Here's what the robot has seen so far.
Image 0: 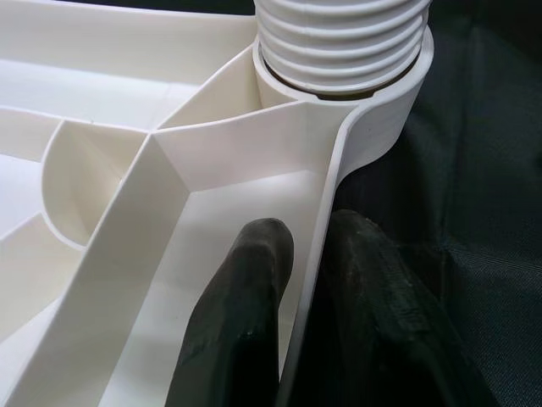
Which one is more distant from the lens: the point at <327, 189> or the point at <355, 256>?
The point at <327, 189>
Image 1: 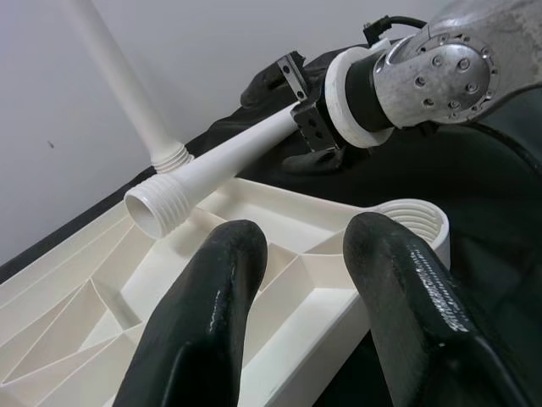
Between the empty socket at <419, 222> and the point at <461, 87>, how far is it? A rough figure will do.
About 82 millimetres
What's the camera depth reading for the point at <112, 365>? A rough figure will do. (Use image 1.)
About 250 millimetres
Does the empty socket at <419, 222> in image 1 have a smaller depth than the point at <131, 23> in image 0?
No
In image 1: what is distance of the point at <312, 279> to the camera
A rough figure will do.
About 237 millimetres
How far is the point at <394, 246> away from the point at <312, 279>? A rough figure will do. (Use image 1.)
About 169 millimetres
